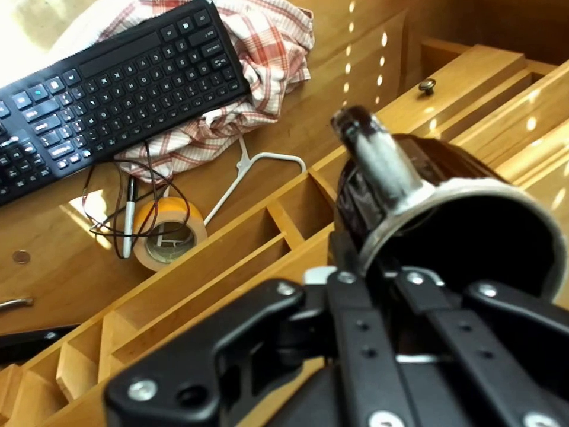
Q1. How far away from the viewer does point (173, 156) sit? In m, please. Roughly is fine.
A1. Depth: 0.66 metres.

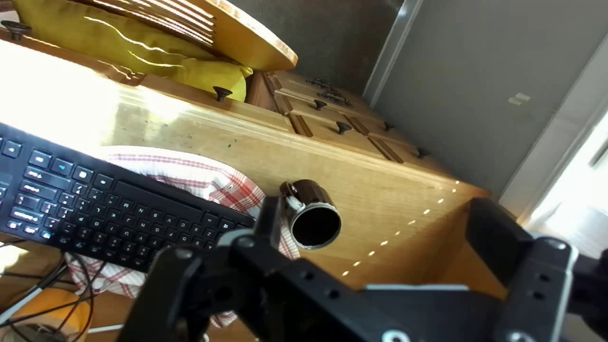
Q2. How far away from the viewer does point (411, 170) sit? In m, please. Roughly is fine.
A2. Depth: 0.58 metres.

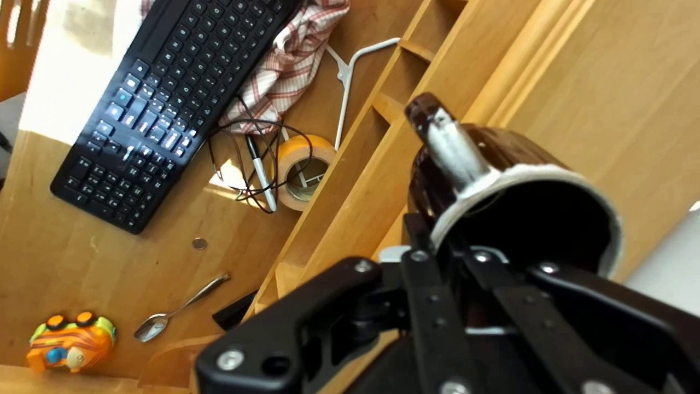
Q3. How far away from the viewer does point (296, 142) sit? In m, please. Roughly is fine.
A3. Depth: 0.62 metres.

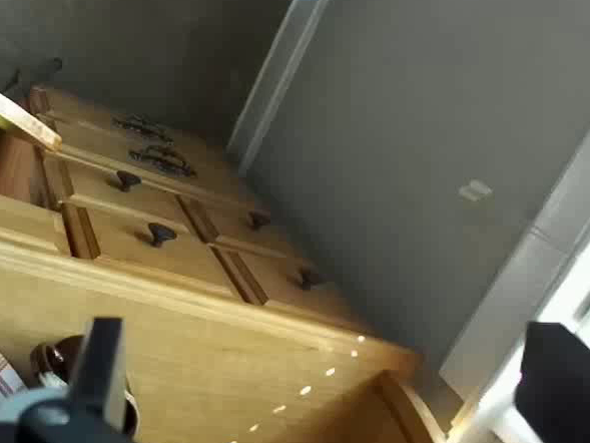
Q4. How far away from the viewer does point (523, 72) sit? In m, please. Roughly is fine.
A4. Depth: 0.83 metres.

